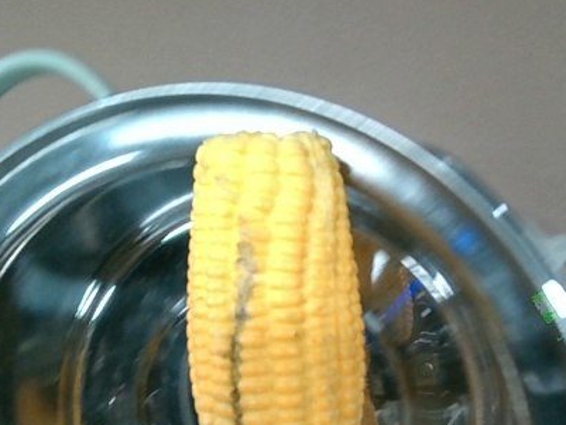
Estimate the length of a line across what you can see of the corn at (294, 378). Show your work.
Physical span ≈ 4.4 cm
Endpoints: (191, 378), (364, 378)
Span in pixels = 364 − 191 = 173 px
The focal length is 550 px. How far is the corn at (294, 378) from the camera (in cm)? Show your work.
Distance from the camera = focal length × physical span ÷ span in pixels = 550 × 4.4 ÷ 173 = 14.0 cm
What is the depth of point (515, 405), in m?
0.162
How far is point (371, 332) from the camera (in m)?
0.213
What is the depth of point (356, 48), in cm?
29.1
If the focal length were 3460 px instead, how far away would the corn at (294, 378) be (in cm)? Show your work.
Distance from the camera = focal length × physical span ÷ span in pixels = 3460 × 4.4 ÷ 173 = 88.0 cm
